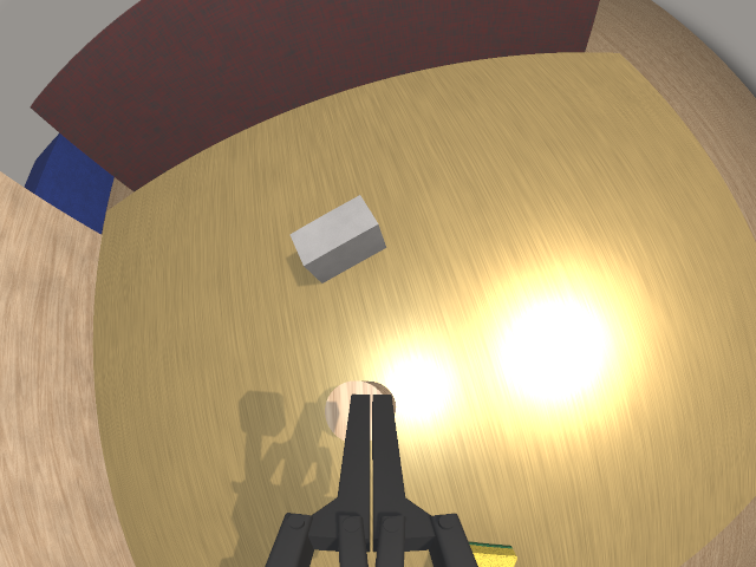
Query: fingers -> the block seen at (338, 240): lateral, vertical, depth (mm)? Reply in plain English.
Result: 29 mm to the left, 23 mm up and 169 mm forward to reach the block seen at (338, 240).
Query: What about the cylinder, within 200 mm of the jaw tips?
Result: yes
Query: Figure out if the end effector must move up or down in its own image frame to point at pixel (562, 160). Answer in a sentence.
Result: Head up to aim at pixel (562, 160).
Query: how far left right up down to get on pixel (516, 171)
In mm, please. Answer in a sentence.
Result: The offset is 162 mm to the right and 85 mm up.
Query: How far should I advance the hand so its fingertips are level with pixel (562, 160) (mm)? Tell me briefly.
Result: 249 mm from the fingertips.
